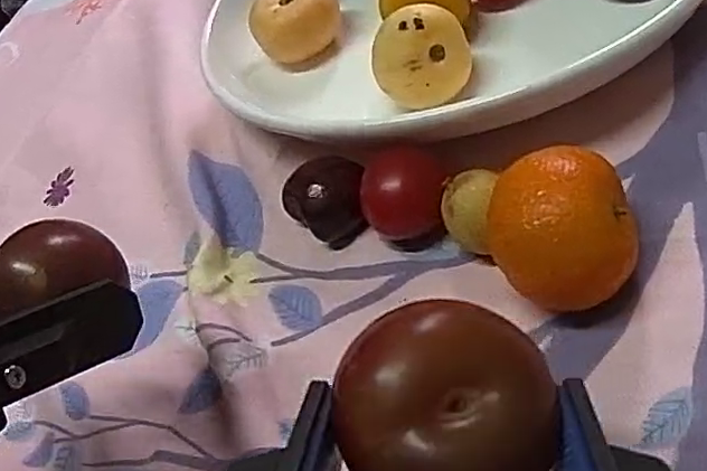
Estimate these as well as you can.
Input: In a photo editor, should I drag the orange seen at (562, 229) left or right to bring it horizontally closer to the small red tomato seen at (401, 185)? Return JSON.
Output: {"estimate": "left"}
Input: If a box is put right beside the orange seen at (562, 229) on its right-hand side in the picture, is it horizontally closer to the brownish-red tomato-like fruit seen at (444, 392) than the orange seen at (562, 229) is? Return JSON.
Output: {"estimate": "no"}
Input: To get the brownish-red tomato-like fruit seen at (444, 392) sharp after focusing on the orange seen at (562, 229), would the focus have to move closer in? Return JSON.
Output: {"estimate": "yes"}
